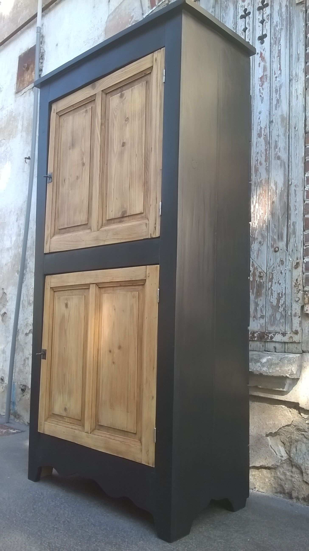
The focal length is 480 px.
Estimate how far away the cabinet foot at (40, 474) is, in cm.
220.5
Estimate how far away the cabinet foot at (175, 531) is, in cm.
166.9
